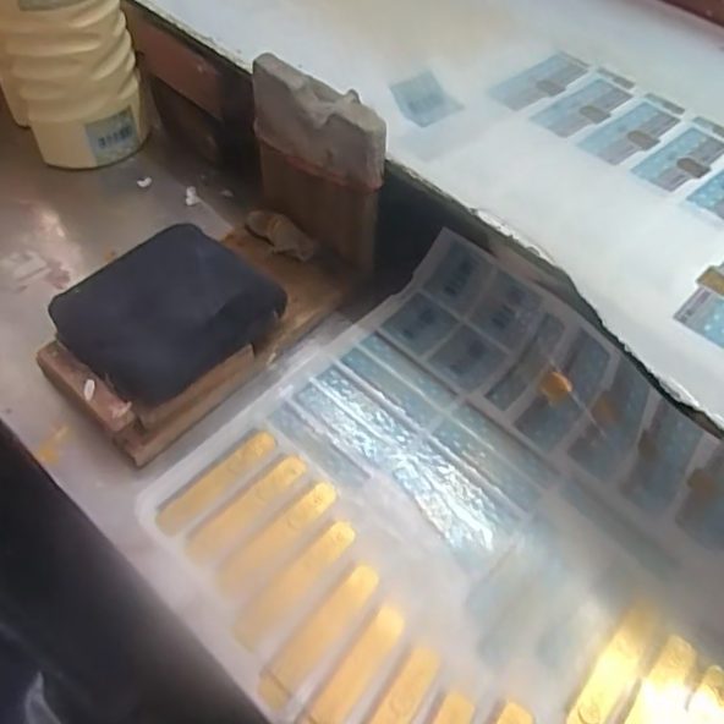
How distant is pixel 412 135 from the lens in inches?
19.61

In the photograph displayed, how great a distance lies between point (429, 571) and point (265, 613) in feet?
0.343

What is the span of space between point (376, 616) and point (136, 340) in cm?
23.7

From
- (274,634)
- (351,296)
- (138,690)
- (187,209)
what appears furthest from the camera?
(187,209)

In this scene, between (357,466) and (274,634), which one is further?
(357,466)

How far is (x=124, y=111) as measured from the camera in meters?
0.620

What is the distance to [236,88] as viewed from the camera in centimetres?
56.2

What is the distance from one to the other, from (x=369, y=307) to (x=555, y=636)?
0.275 m

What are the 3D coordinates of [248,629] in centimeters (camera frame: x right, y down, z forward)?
(-6.7, 15.9, 40.9)

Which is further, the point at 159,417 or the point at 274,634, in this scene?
the point at 159,417

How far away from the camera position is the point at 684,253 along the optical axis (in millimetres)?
433

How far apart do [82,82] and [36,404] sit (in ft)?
0.902

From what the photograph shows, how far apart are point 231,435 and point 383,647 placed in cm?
17.5

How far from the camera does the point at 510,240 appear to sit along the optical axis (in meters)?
0.444

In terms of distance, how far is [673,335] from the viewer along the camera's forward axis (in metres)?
0.393

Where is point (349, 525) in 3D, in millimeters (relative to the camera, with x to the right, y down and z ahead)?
(-8, 107, 449)

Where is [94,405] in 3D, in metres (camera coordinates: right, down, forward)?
(-0.177, 0.029, 0.454)

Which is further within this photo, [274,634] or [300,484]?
[300,484]

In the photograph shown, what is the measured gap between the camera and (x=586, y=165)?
1.600 feet

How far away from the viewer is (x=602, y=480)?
481mm

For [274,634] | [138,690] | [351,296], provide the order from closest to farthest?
[274,634]
[138,690]
[351,296]

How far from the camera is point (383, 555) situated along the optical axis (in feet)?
1.440

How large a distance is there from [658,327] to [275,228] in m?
0.313
